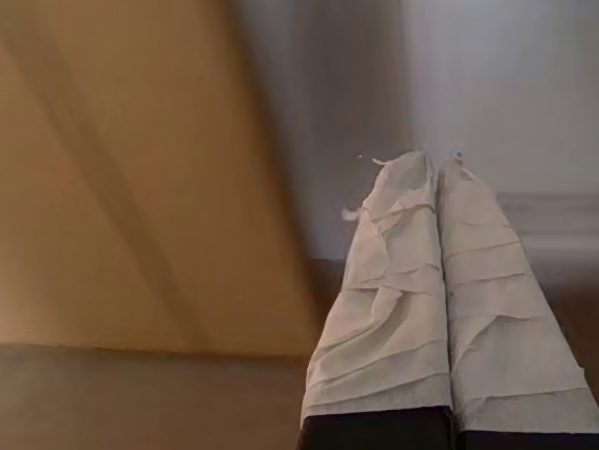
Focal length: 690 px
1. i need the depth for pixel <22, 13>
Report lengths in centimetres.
Around 51.8 centimetres.
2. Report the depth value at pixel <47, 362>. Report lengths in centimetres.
Around 95.9 centimetres.
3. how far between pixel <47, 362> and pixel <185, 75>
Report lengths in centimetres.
Around 57.9 centimetres.
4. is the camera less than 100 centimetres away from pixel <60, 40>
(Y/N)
Y.
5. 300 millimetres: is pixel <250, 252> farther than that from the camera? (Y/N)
Y.
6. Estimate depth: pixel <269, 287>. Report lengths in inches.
Around 28.9 inches.
